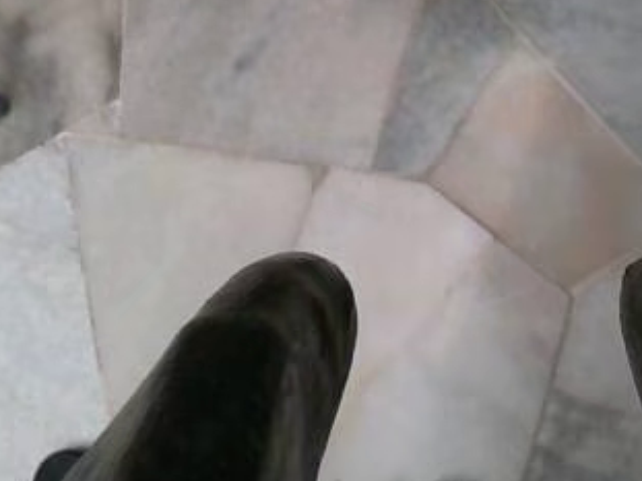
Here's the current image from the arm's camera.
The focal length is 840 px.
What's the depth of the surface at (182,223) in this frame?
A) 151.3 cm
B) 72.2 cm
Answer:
B
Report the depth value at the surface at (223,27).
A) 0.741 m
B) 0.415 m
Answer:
A
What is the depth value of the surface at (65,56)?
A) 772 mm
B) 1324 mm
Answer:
A
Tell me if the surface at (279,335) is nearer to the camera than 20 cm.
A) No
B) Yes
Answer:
B
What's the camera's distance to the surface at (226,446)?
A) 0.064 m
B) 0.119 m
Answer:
A
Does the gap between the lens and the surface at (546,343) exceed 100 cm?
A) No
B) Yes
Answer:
A
